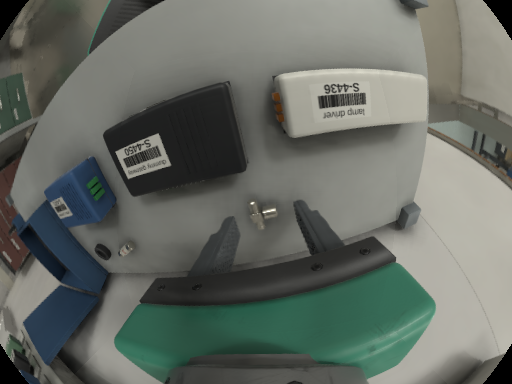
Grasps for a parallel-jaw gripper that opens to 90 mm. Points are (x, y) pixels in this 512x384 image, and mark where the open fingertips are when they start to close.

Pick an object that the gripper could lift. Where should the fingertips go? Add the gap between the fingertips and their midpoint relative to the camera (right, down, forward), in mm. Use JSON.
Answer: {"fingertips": [[241, 214], [286, 206]], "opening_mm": 50, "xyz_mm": [9, 21, 195]}

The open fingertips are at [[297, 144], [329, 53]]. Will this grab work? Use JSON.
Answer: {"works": true}

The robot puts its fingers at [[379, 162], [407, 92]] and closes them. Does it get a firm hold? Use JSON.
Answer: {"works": false, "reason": "finger_hits_object"}

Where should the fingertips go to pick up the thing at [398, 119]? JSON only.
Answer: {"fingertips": [[350, 57], [357, 131]]}

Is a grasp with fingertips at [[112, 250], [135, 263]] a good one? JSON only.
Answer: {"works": false, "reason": "misses"}

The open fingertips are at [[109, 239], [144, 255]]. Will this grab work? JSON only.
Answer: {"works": true}

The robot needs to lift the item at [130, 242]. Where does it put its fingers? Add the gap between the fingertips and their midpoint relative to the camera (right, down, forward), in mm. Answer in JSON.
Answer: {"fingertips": [[118, 241], [135, 253]], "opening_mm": 36, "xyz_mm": [-210, 91, 230]}

